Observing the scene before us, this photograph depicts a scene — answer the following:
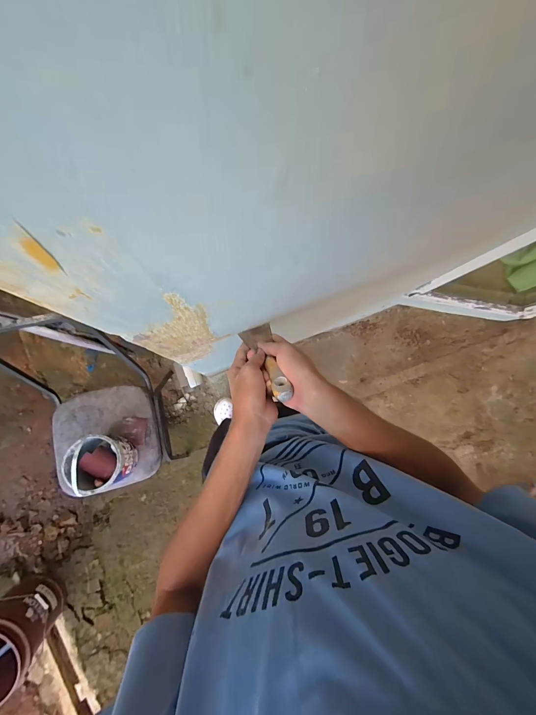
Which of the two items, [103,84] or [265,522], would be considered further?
[103,84]

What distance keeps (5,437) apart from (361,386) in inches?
75.62

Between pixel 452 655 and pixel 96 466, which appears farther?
pixel 96 466

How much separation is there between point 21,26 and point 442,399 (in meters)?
2.131

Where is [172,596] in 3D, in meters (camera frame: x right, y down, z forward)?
(-0.119, 0.297, 0.383)

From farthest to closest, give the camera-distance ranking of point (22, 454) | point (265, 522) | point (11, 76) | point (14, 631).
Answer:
point (22, 454), point (14, 631), point (11, 76), point (265, 522)

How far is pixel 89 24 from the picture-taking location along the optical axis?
49.0 centimetres

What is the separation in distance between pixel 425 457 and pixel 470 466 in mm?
1786

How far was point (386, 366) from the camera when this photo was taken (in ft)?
6.102

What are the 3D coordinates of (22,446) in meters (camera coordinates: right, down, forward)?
(-1.251, 0.452, 1.573)

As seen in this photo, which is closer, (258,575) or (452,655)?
(452,655)

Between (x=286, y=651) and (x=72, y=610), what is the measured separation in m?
1.914

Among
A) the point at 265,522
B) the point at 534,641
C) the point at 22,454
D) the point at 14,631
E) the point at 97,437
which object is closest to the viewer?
the point at 534,641

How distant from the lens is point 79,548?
159.0 centimetres

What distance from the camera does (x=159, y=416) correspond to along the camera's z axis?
4.271 feet

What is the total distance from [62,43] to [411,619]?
32.80 inches

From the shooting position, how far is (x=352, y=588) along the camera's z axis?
0.775ft

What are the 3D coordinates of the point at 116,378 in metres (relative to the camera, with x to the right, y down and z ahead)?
(-0.833, 0.114, 1.690)

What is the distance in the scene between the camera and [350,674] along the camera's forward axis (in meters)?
0.193

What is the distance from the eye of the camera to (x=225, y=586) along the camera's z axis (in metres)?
0.304

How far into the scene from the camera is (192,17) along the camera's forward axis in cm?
53.1

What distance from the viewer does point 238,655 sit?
22.7 centimetres

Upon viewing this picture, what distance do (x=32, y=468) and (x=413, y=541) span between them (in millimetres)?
1901
